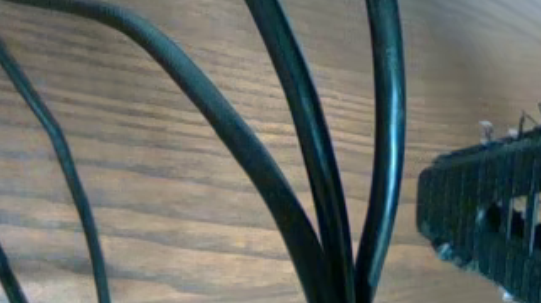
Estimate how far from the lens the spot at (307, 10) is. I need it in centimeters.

32.7 centimeters.

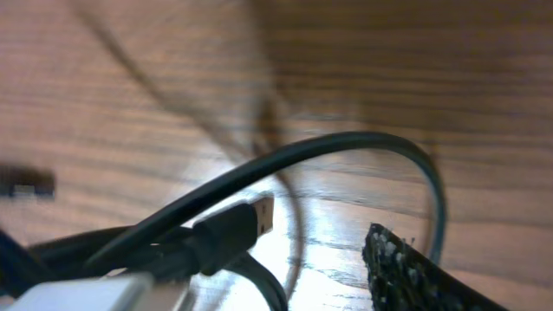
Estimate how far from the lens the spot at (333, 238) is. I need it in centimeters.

14.1 centimeters.

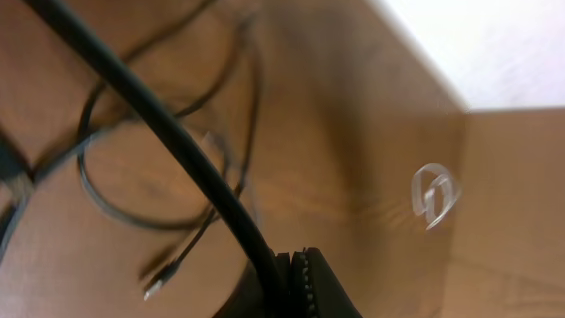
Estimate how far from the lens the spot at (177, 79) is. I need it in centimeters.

28.2 centimeters.

